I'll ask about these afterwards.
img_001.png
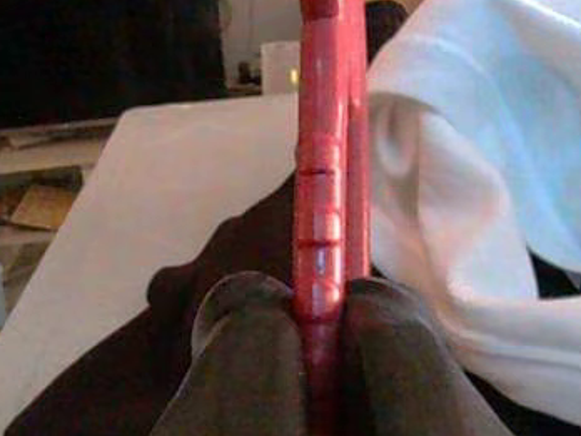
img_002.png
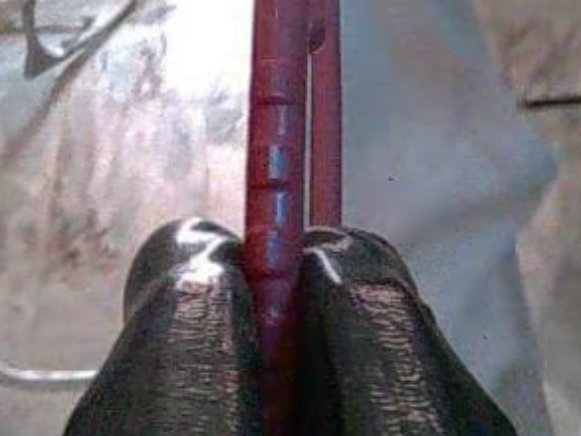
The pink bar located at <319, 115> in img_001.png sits 9.0 cm from the camera.
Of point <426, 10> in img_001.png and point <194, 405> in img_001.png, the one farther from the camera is point <426, 10> in img_001.png.
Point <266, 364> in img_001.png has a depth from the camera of 6.7 cm.
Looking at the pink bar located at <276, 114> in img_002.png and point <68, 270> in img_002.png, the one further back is point <68, 270> in img_002.png.
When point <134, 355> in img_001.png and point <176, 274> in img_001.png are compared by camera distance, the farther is point <176, 274> in img_001.png.
